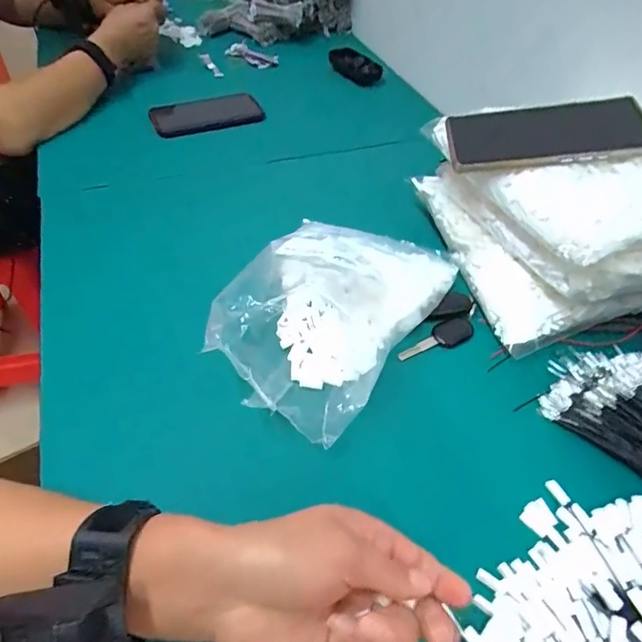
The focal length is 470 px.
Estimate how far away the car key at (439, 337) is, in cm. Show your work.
Opposite edges: (398, 355), (473, 335)
Real size ≈ 7.3 cm
Size in pixels = sqrt((473 - 398)^2 + (355 - 335)^2) = 78 px
Distance from the camera = focal length * real size / size in pixels = 470 * 7.3 / 78 = 44.0 cm
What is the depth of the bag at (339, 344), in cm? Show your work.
Opposite edges: (374, 234), (247, 407)
Real size ≈ 19.0 cm
Size in pixels = sqrt((374 - 247)^2 + (407 - 234)^2) = 215 px
Distance from the camera = focal length * real size / size in pixels = 470 * 19.0 / 215 = 41.5 cm
